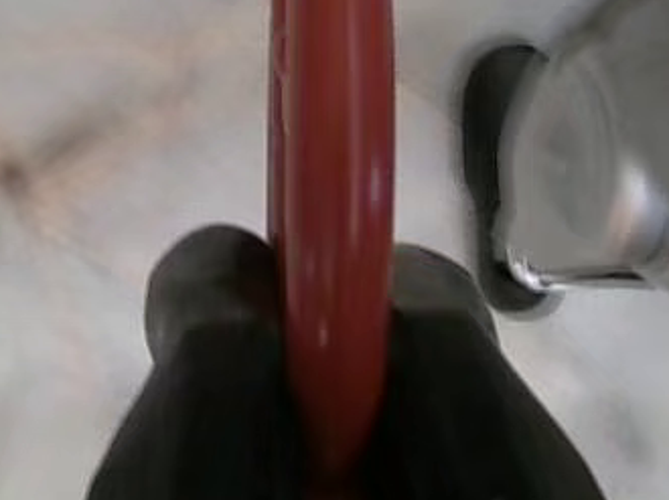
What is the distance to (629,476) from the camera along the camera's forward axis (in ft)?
2.210

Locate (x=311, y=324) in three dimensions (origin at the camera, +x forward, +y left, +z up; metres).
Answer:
(0.065, 0.002, -0.006)

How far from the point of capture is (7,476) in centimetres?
69.9

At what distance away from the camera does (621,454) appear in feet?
2.193

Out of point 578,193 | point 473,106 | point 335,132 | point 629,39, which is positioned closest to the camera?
point 335,132

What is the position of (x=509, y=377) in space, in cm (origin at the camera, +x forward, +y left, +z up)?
(6.8, -1.4, -1.0)

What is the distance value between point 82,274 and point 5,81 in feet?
0.523

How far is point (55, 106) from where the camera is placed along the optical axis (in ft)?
1.969

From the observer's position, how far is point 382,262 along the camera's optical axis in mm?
65

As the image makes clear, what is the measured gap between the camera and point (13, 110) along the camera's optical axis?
23.68 inches

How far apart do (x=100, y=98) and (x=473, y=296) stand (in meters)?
0.561

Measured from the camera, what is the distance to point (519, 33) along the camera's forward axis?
58.2cm

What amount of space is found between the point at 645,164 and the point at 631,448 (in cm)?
49.0

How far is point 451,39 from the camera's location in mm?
584

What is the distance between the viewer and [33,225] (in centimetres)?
62.7

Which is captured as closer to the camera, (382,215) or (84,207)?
(382,215)

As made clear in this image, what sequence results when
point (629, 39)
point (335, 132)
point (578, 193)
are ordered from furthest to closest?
1. point (578, 193)
2. point (629, 39)
3. point (335, 132)

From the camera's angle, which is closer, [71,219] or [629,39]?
[629,39]

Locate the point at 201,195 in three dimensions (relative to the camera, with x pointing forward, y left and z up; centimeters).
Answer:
(61.7, 10.1, 4.1)

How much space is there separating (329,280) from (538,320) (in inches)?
23.47

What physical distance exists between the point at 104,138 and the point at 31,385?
22.2cm

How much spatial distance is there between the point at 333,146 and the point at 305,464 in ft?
0.081

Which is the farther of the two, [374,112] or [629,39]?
[629,39]
